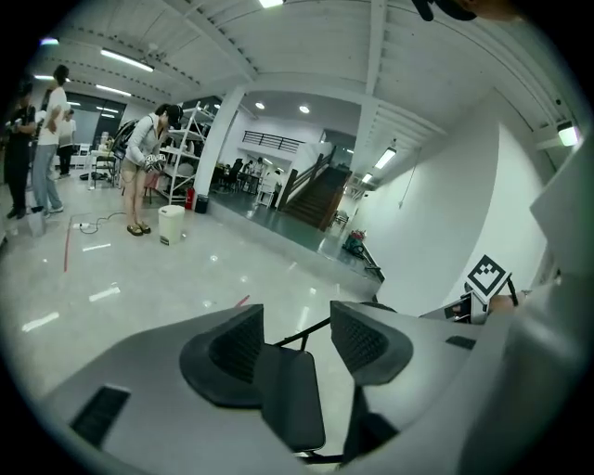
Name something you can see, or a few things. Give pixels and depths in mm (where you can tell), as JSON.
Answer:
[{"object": "person", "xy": [148, 159]}, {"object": "small white bin", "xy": [170, 224], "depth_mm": 1173}]

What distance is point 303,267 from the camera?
208.5 centimetres

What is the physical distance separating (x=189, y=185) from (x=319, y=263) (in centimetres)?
302.1

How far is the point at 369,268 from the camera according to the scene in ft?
7.35

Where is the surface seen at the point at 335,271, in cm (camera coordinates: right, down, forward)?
(54.0, 53.4, 201.3)

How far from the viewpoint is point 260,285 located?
1.38 m

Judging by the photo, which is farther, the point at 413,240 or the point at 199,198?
the point at 199,198

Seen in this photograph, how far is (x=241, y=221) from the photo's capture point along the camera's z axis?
91.73 inches

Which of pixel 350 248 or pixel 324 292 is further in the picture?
pixel 350 248

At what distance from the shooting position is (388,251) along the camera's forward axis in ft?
7.07

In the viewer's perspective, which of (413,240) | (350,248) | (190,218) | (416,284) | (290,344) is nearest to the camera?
(290,344)

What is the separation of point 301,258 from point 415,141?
3.13 meters

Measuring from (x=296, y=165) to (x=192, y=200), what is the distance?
9.398ft

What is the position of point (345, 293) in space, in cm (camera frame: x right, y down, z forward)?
(65.3, 81.8, 183.2)

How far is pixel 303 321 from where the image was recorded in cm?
115.3

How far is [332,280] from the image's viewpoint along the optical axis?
6.666ft

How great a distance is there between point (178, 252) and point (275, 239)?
4.395 ft

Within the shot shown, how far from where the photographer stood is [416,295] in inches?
43.11
